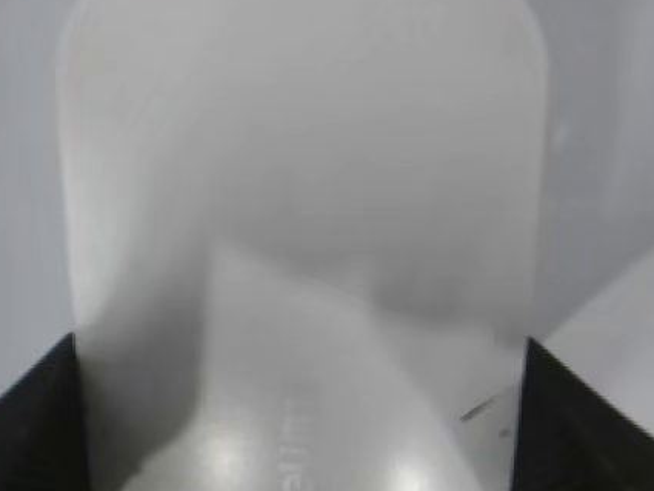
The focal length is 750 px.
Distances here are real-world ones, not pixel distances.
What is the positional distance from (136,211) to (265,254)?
0.018 m

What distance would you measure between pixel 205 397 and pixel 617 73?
0.075 metres

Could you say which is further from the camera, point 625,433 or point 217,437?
point 217,437

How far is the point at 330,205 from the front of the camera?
98 millimetres

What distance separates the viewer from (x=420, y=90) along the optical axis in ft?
0.307

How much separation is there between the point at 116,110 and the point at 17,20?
0.028 meters

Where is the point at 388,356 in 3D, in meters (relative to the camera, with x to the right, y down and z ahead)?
(0.008, 0.015, 0.104)

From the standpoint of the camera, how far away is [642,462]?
8.2 centimetres

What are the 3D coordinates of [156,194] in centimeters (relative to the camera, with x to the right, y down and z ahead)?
(-2.2, -0.7, 9.7)

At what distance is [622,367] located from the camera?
0.421 feet

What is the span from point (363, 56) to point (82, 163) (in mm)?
38

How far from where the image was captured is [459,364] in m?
0.105

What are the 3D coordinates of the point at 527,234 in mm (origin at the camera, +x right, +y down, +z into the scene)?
(26, -1, 99)

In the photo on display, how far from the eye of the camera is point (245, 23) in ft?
0.300

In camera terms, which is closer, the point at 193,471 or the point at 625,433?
the point at 625,433

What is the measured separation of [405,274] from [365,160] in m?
0.016

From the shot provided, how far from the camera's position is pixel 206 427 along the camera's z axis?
10.8cm

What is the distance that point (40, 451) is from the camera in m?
0.087

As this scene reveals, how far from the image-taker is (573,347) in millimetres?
127

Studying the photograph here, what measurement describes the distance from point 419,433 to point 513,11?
0.058 metres
